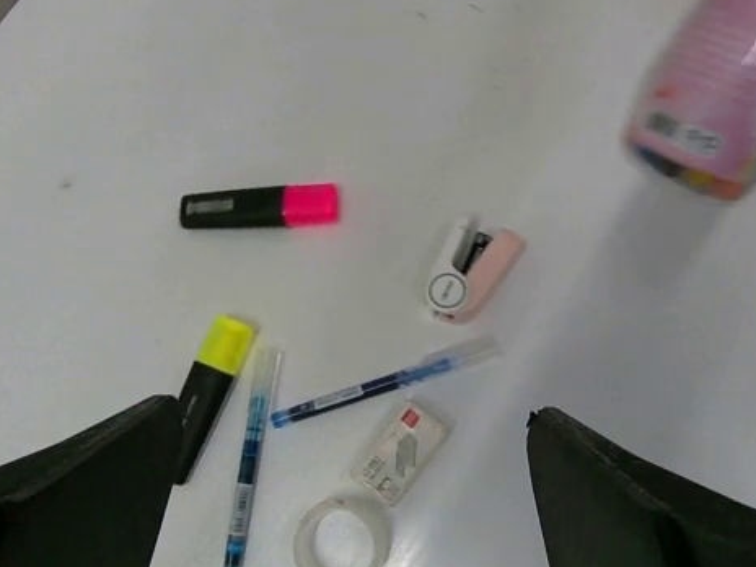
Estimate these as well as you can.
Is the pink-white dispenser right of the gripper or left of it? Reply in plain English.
From the hand's current position, the pink-white dispenser is to the right.
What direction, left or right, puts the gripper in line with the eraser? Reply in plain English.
In the photo, the eraser is found to the right of the gripper.
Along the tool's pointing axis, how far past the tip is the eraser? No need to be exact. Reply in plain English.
The approach-axis offset between the TCP and the eraser is 10 cm.
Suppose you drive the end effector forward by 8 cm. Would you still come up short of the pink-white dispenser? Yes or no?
yes
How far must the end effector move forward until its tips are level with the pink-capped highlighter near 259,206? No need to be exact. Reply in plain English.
Only counting the approach direction, the pink-capped highlighter near 259,206 is forward of the fingertip plane by 25 cm.
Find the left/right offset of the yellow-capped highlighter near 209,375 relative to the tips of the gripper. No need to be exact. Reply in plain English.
The lateral shift required before the jaws line up with the yellow-capped highlighter near 209,375 is 10 cm left.
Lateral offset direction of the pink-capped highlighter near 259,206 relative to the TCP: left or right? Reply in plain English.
The pink-capped highlighter near 259,206 lies to the gripper's left.
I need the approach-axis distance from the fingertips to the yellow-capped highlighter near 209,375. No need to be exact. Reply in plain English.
The gripper's remaining advance to be level with the yellow-capped highlighter near 209,375 is 15 cm.
